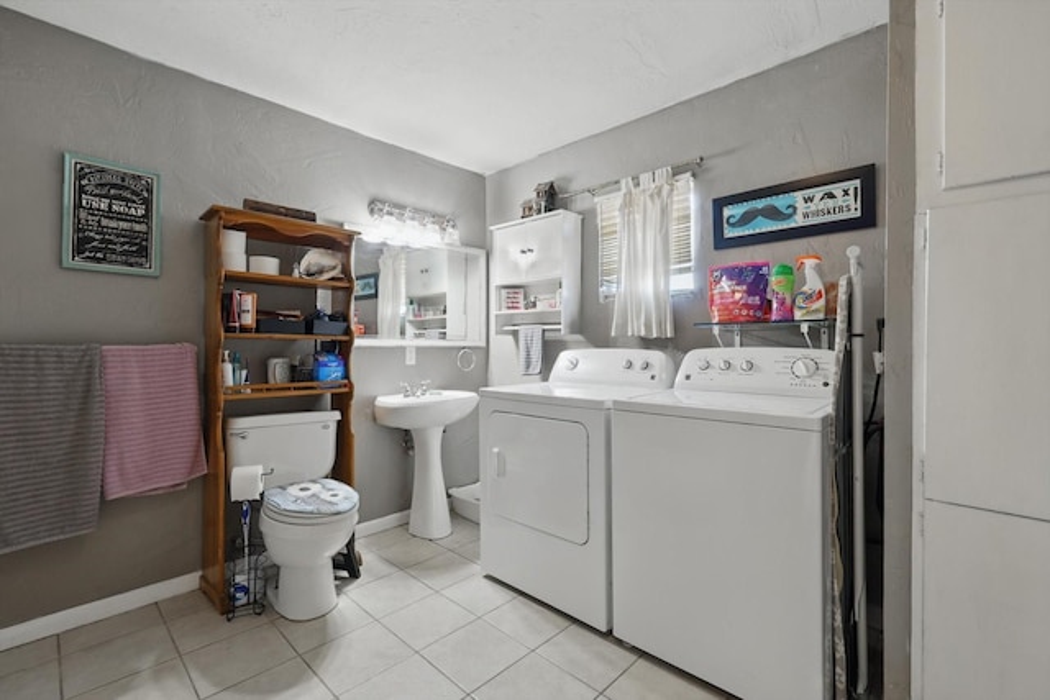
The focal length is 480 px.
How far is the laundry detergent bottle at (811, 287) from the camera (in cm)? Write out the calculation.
Edge pixels: (809, 254), (809, 320)
Actual size ≈ 26.2 cm
Size in the image = 320 - 254 = 66 px
Depth = focal length * actual size / size in the image = 480 * 26.2 / 66 = 190.5 cm
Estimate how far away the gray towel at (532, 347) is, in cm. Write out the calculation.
Edge pixels: (530, 325), (530, 375)
Actual size ≈ 32.0 cm
Size in the image = 375 - 325 = 50 px
Depth = focal length * actual size / size in the image = 480 * 32.0 / 50 = 307.2 cm
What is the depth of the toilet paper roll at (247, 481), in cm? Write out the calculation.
Edge pixels: (248, 465), (248, 501)
Actual size ≈ 15.3 cm
Size in the image = 501 - 465 = 36 px
Depth = focal length * actual size / size in the image = 480 * 15.3 / 36 = 204.0 cm
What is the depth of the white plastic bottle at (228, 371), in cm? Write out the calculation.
Edge pixels: (225, 350), (228, 387)
Actual size ≈ 16.8 cm
Size in the image = sqrt((228 - 225)^2 + (387 - 350)^2) = 37 px
Depth = focal length * actual size / size in the image = 480 * 16.8 / 37 = 217.9 cm
